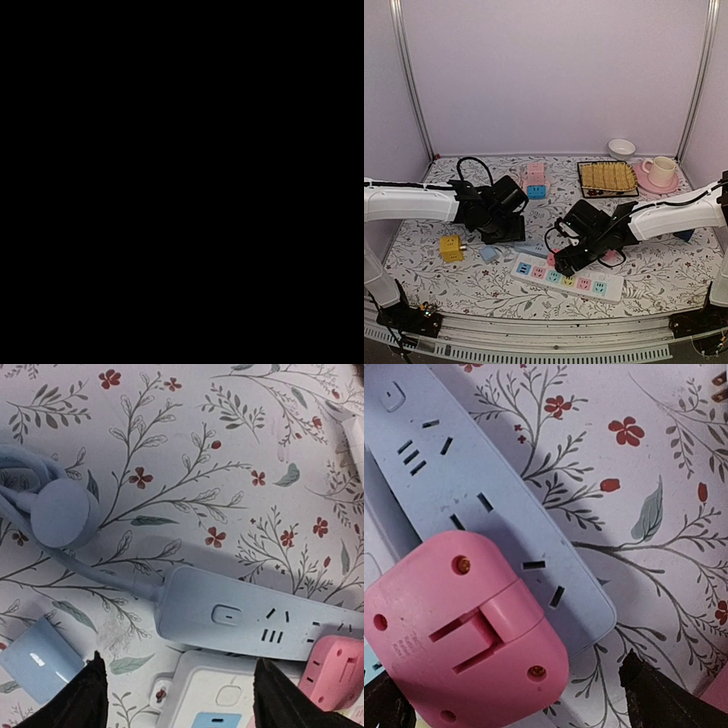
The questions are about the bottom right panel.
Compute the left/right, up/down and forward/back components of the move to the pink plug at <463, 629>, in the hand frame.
Head 1.6 centimeters to the left, 3.2 centimeters up and 0.6 centimeters back.
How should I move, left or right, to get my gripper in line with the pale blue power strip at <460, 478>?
Going by the photo, left.
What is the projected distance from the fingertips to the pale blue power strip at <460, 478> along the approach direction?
3.2 centimeters ahead.
